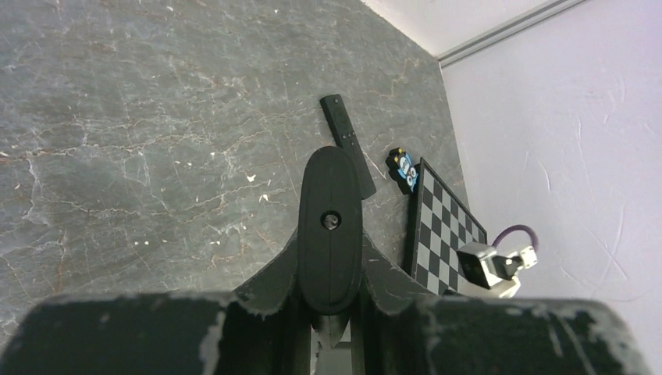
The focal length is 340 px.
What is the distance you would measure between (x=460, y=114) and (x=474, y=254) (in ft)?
1.938

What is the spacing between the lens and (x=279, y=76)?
1.350ft

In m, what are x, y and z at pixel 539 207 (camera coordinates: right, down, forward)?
(0.443, 0.041, 0.729)

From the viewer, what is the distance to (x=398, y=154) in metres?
0.556

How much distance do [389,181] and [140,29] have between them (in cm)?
38.3

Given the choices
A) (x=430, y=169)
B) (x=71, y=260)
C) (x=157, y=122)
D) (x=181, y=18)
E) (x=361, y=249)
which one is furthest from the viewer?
(x=430, y=169)

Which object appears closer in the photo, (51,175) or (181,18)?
(51,175)

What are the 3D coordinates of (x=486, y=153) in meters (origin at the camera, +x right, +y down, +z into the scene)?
(0.361, -0.084, 0.808)

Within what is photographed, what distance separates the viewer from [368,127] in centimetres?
53.6

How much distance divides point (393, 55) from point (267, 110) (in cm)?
38.0

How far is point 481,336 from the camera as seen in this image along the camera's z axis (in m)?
0.033

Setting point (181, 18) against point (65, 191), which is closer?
point (65, 191)

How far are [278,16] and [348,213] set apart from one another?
0.427 m

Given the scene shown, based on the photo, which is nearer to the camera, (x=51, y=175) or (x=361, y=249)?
(x=361, y=249)

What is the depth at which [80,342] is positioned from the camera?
33 mm

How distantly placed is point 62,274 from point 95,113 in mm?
118

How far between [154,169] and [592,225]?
774 mm

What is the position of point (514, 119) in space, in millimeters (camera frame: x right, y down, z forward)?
(410, -158, 775)

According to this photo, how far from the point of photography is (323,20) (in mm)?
508

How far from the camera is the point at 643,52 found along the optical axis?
2.076ft

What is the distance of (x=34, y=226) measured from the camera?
0.703 ft

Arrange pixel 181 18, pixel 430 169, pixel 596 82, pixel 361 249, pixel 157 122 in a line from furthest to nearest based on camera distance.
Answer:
pixel 596 82 > pixel 430 169 > pixel 181 18 > pixel 157 122 > pixel 361 249

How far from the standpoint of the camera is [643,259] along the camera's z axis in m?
0.616
